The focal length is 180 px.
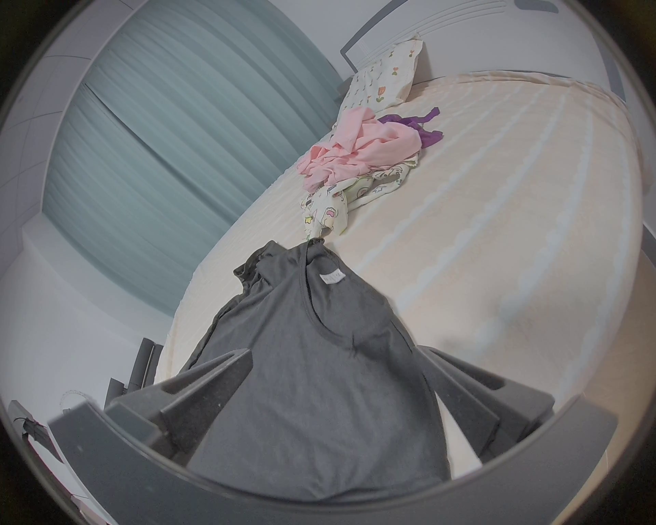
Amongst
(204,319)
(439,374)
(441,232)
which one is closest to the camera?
(439,374)

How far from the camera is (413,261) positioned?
0.593ft

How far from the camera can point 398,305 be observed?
6.48 inches

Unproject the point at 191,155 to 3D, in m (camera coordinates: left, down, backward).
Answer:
(1.134, -0.897, -1.101)

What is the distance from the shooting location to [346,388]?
0.145 metres

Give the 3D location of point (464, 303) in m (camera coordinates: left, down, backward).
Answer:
(-0.116, 0.034, -0.125)

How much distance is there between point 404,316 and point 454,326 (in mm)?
46

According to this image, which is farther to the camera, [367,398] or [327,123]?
[327,123]

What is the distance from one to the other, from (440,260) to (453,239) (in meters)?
0.029

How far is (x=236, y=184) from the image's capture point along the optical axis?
136.7 cm

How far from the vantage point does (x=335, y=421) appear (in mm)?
129

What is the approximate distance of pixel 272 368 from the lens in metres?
0.209

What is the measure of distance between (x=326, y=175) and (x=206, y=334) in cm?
47.9

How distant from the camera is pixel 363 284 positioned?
0.204 m

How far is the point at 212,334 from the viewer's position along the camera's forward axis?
382 millimetres

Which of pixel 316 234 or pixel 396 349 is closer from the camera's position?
pixel 396 349

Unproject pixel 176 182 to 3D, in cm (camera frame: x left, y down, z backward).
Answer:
(133.0, -70.4, -117.5)

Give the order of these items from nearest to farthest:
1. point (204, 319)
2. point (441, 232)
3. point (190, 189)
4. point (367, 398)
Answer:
point (367, 398) → point (441, 232) → point (204, 319) → point (190, 189)

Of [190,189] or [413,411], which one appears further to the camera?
[190,189]

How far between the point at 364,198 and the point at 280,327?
0.252 meters

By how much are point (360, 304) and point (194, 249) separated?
198.1 centimetres

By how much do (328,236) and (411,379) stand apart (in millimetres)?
249

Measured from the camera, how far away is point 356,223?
0.286 m
